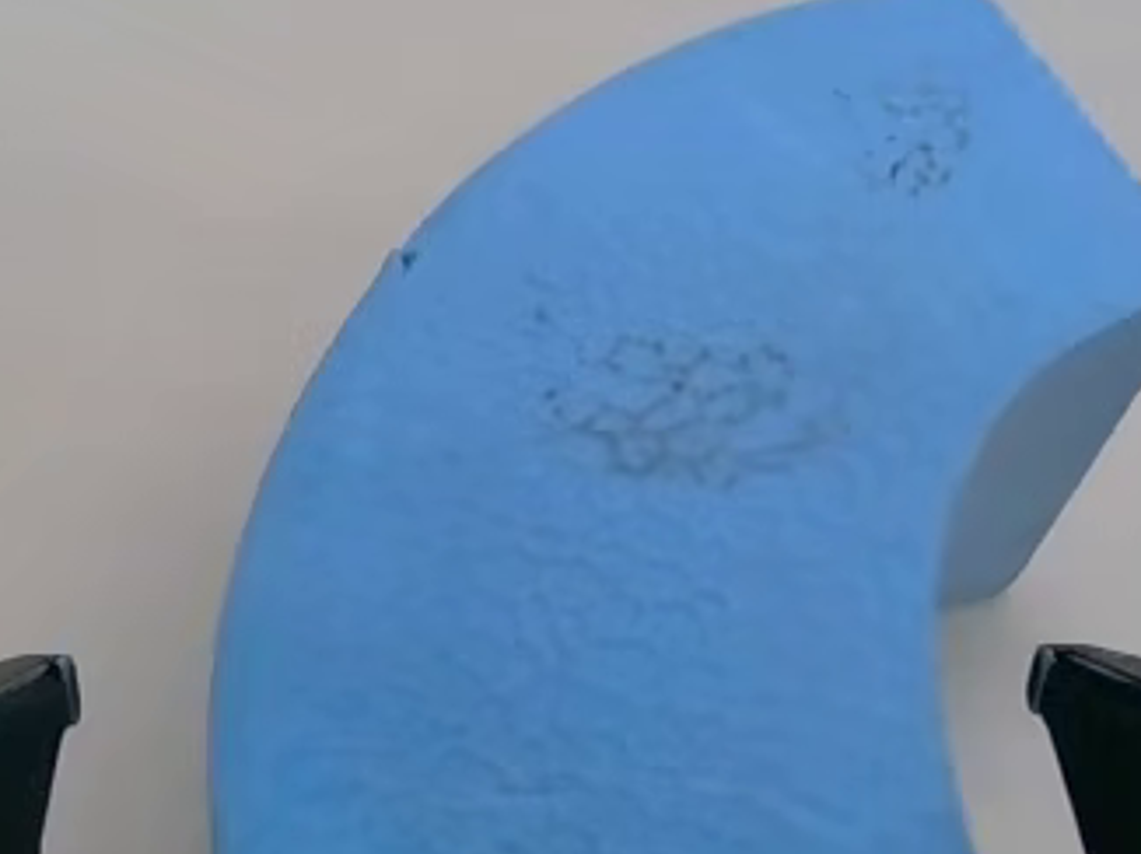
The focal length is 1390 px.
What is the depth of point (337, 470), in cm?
9.5
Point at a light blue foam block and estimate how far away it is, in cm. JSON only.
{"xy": [750, 369], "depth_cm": 9.8}
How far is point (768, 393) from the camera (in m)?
0.097
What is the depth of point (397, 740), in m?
0.085
